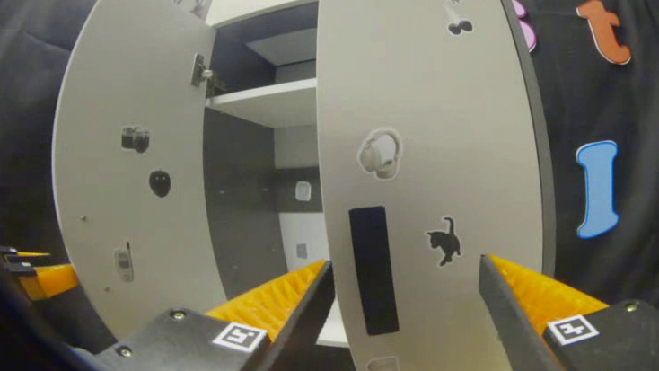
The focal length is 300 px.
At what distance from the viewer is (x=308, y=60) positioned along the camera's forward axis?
24.57 inches

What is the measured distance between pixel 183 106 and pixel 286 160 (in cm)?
30.8

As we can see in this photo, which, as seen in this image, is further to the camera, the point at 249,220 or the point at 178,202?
the point at 249,220

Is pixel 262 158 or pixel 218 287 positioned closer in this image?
pixel 218 287

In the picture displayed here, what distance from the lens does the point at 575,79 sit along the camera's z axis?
523mm

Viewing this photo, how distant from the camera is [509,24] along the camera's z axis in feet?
0.85

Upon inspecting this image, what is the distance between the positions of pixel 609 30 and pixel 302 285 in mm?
1080

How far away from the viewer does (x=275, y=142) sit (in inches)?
25.94

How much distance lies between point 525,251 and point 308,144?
0.51 meters

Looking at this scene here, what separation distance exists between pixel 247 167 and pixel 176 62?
270 mm

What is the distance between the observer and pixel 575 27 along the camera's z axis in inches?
19.35

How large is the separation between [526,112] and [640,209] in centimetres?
76.7

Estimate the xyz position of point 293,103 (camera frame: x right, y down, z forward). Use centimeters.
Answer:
(-6.7, -15.6, 47.8)

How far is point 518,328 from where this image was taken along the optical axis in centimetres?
7.9

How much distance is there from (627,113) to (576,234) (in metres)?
0.45

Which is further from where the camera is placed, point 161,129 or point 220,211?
point 220,211

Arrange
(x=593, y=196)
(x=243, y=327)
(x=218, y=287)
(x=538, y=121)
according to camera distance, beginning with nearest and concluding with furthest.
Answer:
(x=243, y=327)
(x=538, y=121)
(x=218, y=287)
(x=593, y=196)

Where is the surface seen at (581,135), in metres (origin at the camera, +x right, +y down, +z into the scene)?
(0.671, -0.130, 0.546)

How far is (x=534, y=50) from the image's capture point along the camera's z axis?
55.5cm

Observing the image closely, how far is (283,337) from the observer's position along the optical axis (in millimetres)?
94

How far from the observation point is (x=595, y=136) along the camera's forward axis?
20.78 inches

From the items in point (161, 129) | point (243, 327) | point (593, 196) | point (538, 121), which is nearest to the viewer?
point (243, 327)

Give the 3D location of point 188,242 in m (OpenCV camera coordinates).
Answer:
(-0.215, 0.101, 0.392)
